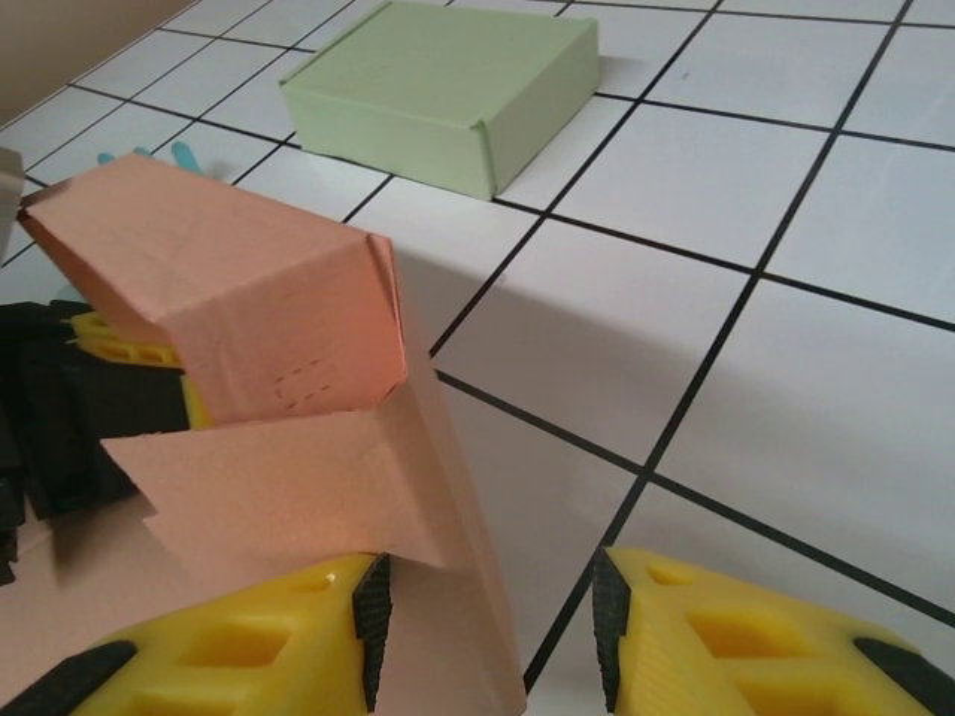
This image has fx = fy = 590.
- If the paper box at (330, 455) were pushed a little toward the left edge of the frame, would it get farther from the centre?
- Yes.
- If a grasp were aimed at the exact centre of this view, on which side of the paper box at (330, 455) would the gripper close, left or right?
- Right.
